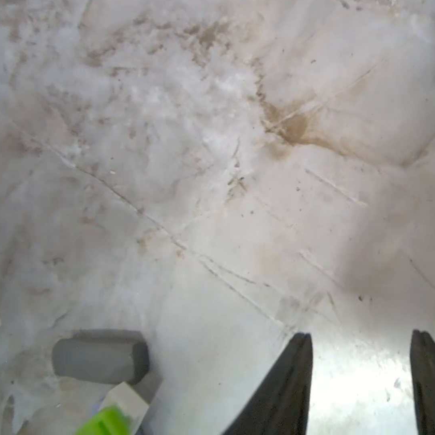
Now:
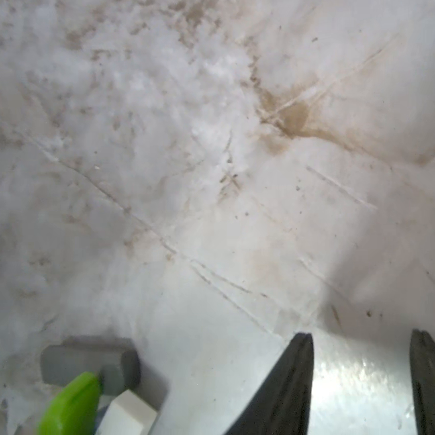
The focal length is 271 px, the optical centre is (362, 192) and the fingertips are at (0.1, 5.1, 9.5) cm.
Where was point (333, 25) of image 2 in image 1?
[329, 49]
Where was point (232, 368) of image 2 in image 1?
[236, 354]
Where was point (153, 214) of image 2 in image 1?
[165, 214]
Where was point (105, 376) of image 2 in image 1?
[117, 366]
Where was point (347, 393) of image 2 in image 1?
[341, 370]
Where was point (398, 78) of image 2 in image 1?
[384, 94]
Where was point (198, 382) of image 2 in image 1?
[204, 368]
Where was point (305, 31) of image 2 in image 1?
[305, 54]
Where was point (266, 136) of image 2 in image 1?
[270, 144]
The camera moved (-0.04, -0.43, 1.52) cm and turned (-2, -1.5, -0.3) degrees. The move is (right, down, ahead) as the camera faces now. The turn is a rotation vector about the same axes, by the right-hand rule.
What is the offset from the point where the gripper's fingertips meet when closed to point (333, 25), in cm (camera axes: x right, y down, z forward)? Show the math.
Match in image 1: (329, 49)
Lens distortion: small
Corrected for the turn = (329, 49) rotated by (2, 1.5, 0.3) degrees = (336, 37)
Parallax in y = 37 - 25 = 12 px
Pixels from centre = 37 - 192 = -155 px
Depth = (focal length * move down - pixels from centre * move ahead) / parallax = (271 * (-0.43) - (-155) * 1.52) / 12 = (-116.53 - (-235.6)) / 12 = 119.07 / 12 = 9.9 cm
Right of the camera ~ -1.1 cm
Down from the camera ~ -5.7 cm
Offset = (right, down, depth) - fingertips = (-1.1, -5.7, 9.9) - (0.1, 5.1, 9.5) = (-1.2, -10.8, 0.4) cm
Is that point where the fingertips would close? no
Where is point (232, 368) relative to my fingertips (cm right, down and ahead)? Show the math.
Match in image 1: (236, 354)
Lens distortion: small
Corrected for the turn = (236, 354) rotated by (2, 1.5, 0.3) degrees = (246, 339)
Parallax in y = 339 - 368 = -29 px
Pixels from centre = 339 - 192 = 147 px
Depth = (focal length * move down - pixels from centre * move ahead) / parallax = (271 * (-0.43) - 147 * 1.52) / (-29) = (-116.53 - 223.44) / (-29) = -339.97 / (-29) = 11.7 cm
Right of the camera ~ -5.6 cm
Down from the camera ~ 7.1 cm
Offset = (right, down, depth) - fingertips = (-5.6, 7.1, 11.7) - (0.1, 5.1, 9.5) = (-5.7, 2.0, 2.2) cm
Is that point where the fingertips would close? no
